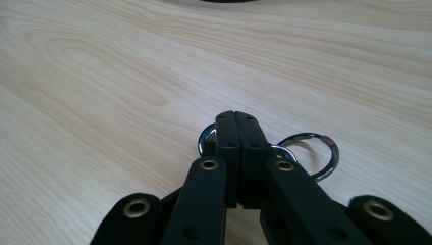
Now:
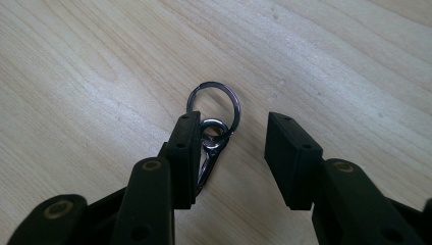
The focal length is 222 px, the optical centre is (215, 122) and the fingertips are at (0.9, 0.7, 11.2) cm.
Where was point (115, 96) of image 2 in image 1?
[167, 118]
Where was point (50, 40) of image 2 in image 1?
[106, 85]
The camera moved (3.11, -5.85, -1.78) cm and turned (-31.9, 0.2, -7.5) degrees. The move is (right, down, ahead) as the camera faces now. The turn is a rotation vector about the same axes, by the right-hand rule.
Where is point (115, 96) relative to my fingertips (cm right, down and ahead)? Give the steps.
Match in image 1: (167, 118)
Lens distortion: small
Corrected for the turn = (167, 118) rotated by (31.9, -0.2, 7.5) degrees = (167, -30)
Parallax in y = -30 - 96 = -126 px
Pixels from centre = -30 - 122 = -152 px
Depth = (focal length * move down - pixels from centre * move ahead) / parallax = (222 * (-5.85) - (-152) * (-1.78)) / (-126) = (-1298.7 - 270.56) / (-126) = -1569.26 / (-126) = 12.5 cm
Right of the camera = (x - centre x) * depth / focal length = (115 - 215) * 12.5 / 222 = -5.6 cm
Down from the camera = (y - centre y) * depth / focal length = (96 - 122) * 12.5 / 222 = -1.5 cm
From the fingertips = (right, down, depth) - fingertips = (-5.6, -1.5, 12.5) - (0.9, 0.7, 11.2) = (-6.5, -2.2, 1.3) cm
Between the fingers? no
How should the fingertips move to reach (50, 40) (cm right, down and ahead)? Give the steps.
Match in image 1: (106, 85)
Lens distortion: small
Corrected for the turn = (106, 85) rotated by (31.9, -0.2, 7.5) degrees = (85, -96)
Parallax in y = -96 - 40 = -136 px
Pixels from centre = -96 - 122 = -218 px
Depth = (focal length * move down - pixels from centre * move ahead) / parallax = (222 * (-5.85) - (-218) * (-1.78)) / (-136) = (-1298.7 - 388.04) / (-136) = -1686.74 / (-136) = 12.4 cm
Right of the camera = (x - centre x) * depth / focal length = (50 - 215) * 12.4 / 222 = -9.2 cm
Down from the camera = (y - centre y) * depth / focal length = (40 - 122) * 12.4 / 222 = -4.6 cm
From the fingertips = (right, down, depth) - fingertips = (-9.2, -4.6, 12.4) - (0.9, 0.7, 11.2) = (-10.1, -5.3, 1.2) cm
Between the fingers? no
